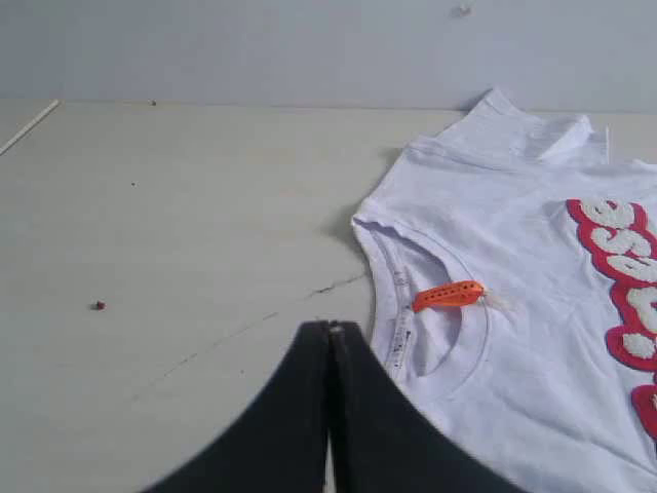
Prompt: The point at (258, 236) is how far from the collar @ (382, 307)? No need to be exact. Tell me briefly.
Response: Between the collar @ (382, 307) and the point at (258, 236), the distance is 5 in.

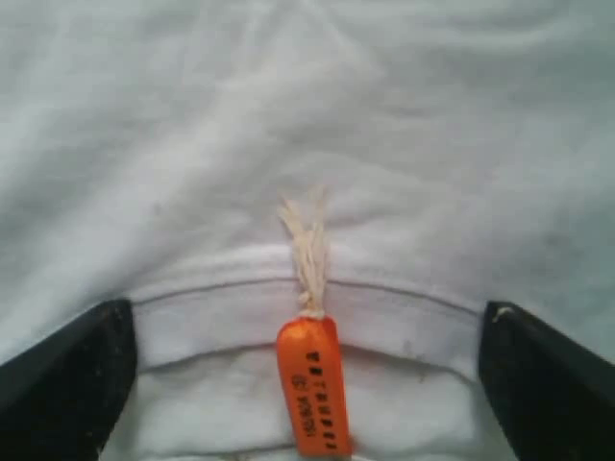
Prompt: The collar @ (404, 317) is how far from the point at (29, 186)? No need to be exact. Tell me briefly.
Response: Between the point at (29, 186) and the collar @ (404, 317), the distance is 4 in.

